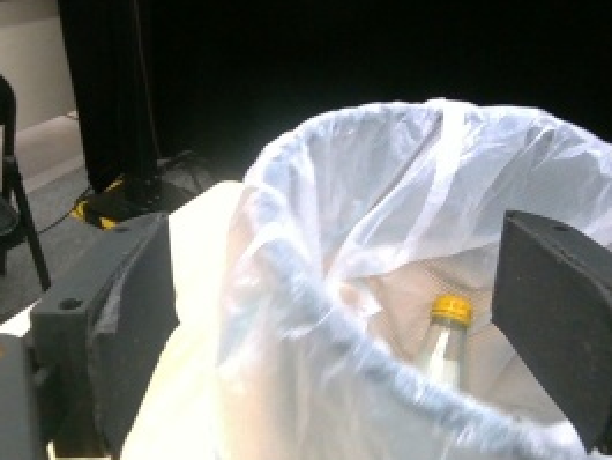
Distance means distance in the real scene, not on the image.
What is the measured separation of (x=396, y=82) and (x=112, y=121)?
0.87 m

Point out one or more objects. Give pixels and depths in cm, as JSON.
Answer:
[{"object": "yellow cap", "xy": [451, 308], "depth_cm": 36.3}]

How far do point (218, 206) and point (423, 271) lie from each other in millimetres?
383

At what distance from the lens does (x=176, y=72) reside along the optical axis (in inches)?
66.04

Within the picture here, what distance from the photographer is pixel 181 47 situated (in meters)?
1.61

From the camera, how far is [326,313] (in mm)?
154

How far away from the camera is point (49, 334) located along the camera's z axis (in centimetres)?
6.5

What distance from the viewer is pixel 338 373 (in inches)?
5.81

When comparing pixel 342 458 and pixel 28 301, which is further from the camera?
pixel 28 301

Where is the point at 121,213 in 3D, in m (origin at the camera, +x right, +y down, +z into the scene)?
(-0.612, -0.054, 1.627)

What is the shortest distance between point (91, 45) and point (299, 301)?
4.646 feet

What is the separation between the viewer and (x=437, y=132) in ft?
0.99

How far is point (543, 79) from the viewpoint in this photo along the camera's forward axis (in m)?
1.19

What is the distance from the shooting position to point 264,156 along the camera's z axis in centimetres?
23.4

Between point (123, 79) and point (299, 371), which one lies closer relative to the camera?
point (299, 371)

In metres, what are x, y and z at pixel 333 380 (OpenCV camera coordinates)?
(0.008, 0.044, 0.149)

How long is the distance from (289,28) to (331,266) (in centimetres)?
126.0

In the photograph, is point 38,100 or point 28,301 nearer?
point 28,301
